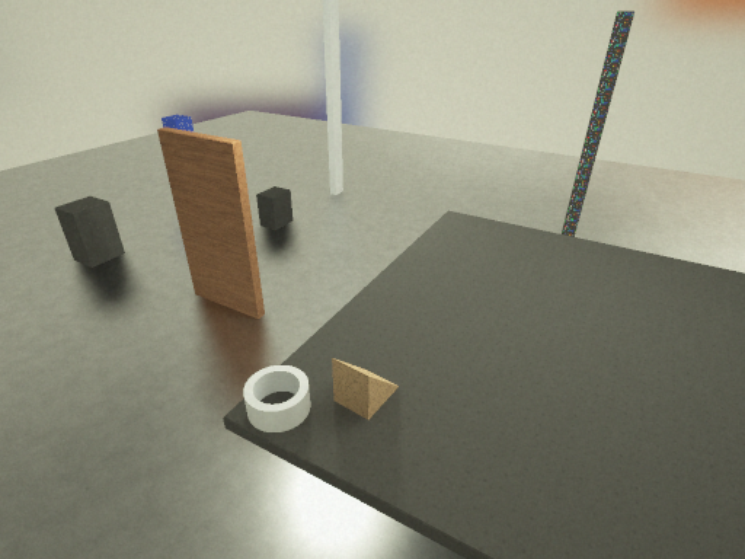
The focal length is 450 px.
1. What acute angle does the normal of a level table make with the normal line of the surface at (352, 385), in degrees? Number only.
90
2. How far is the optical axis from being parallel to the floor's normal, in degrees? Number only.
59
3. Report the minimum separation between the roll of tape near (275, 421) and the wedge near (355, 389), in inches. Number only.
1.6
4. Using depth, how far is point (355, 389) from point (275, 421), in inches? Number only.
5.3
